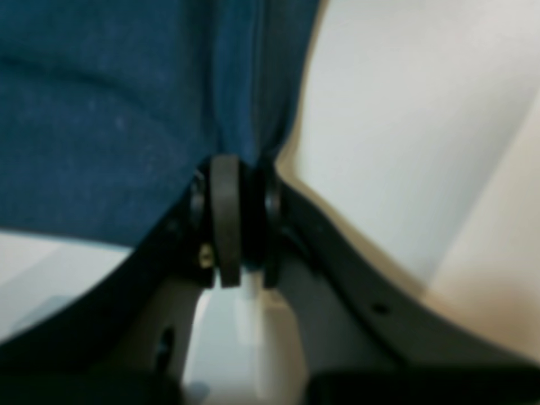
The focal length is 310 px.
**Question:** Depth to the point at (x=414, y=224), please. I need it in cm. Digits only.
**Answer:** 13.9

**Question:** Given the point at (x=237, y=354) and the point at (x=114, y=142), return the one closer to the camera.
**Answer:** point at (x=114, y=142)

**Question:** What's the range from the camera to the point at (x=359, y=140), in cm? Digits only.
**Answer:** 12.7

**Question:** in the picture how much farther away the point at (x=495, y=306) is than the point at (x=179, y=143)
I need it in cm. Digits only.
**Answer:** 4.7

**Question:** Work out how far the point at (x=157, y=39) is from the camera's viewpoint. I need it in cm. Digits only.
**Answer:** 10.4

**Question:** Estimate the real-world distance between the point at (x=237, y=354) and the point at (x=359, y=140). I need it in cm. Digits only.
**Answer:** 10.3

